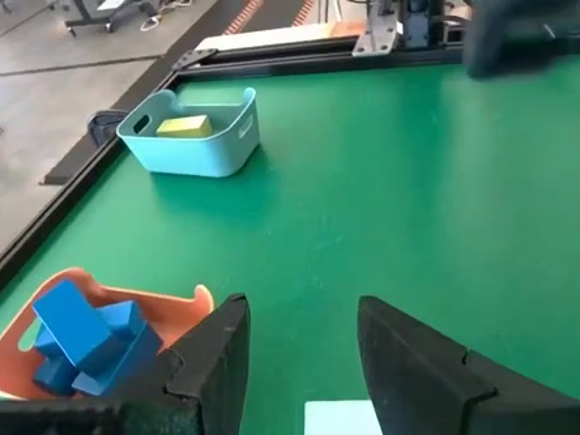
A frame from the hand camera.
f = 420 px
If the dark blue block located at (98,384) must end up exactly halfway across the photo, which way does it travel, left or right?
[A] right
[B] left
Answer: [A]
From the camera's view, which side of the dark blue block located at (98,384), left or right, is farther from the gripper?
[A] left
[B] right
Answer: [A]
